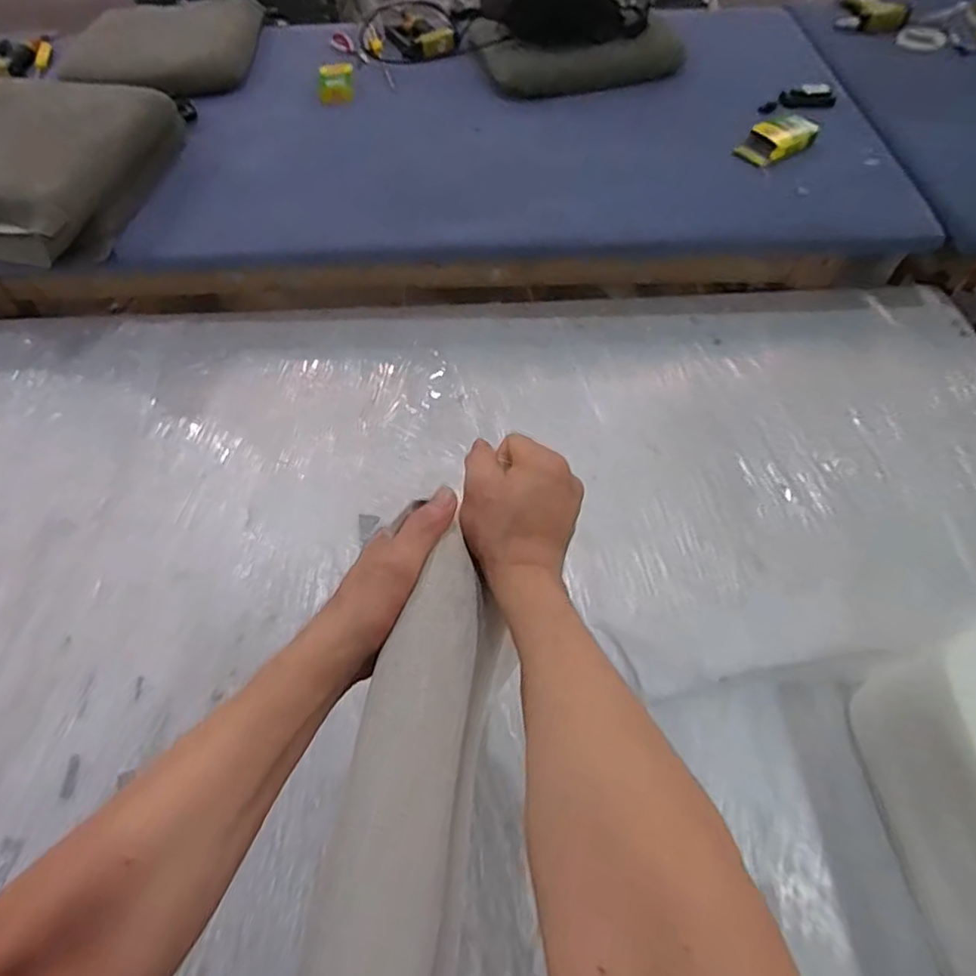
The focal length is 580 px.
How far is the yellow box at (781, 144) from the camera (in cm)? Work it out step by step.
Edge pixels: (735, 156), (814, 122)
Real size ~ 17.4 cm
Size in pixels = sqrt((814 - 735)**2 + (156 - 122)**2) = 86 px
Distance from the camera = focal length * real size / size in pixels = 580 * 17.4 / 86 = 117.3 cm
